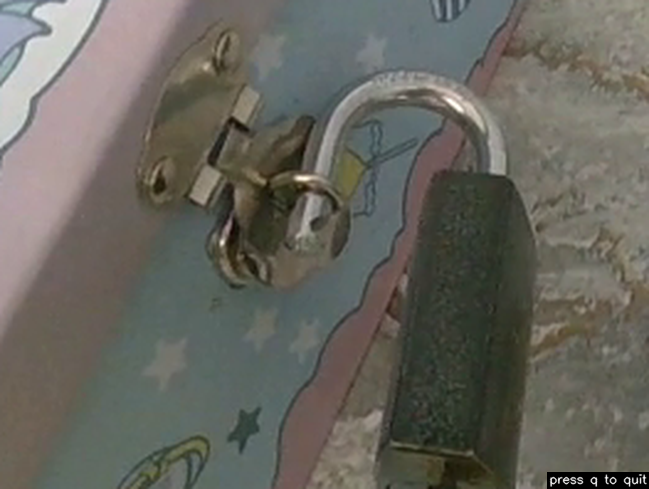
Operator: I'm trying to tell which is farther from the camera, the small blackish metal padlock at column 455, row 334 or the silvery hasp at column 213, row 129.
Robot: The silvery hasp lies farther out.
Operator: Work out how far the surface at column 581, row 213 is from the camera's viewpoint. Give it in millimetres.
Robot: The depth is 152 millimeters.
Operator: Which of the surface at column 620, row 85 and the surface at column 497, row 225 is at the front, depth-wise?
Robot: The surface at column 497, row 225.
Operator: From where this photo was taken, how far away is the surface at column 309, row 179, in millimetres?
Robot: 112 millimeters or so.
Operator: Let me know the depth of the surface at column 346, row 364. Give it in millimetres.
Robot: Its depth is about 151 millimeters.
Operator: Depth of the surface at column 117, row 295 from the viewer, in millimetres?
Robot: Somewhere near 100 millimeters.
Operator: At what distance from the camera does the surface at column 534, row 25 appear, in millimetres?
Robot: Estimated at 170 millimeters.
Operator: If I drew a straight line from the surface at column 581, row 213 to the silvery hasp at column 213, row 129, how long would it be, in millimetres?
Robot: It's about 71 millimeters.
